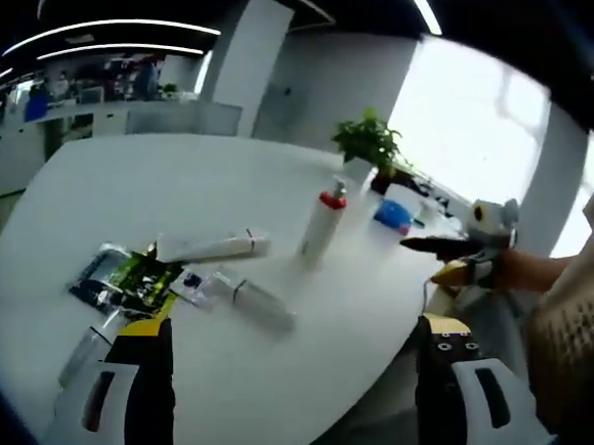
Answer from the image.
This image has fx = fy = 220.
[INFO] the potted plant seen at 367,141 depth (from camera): 91.9cm.
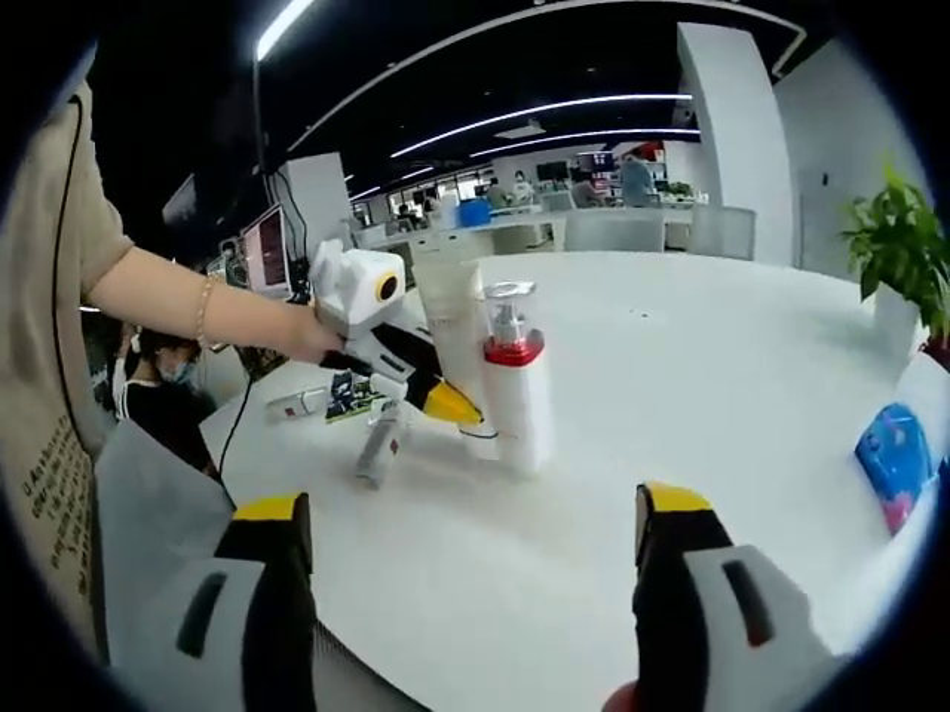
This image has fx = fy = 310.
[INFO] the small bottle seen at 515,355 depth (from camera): 20.6cm.
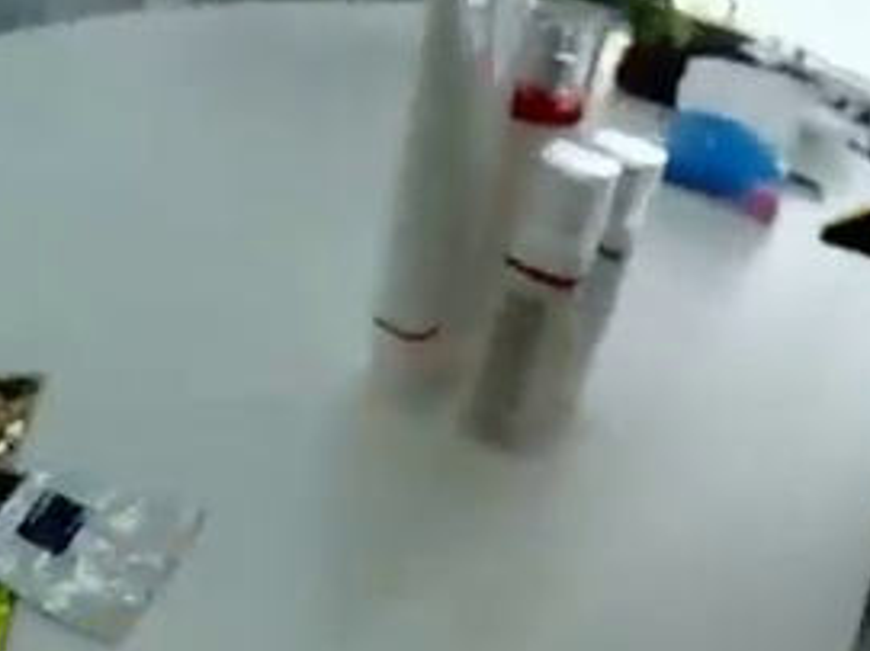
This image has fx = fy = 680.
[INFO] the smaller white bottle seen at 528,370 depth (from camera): 25.2cm.
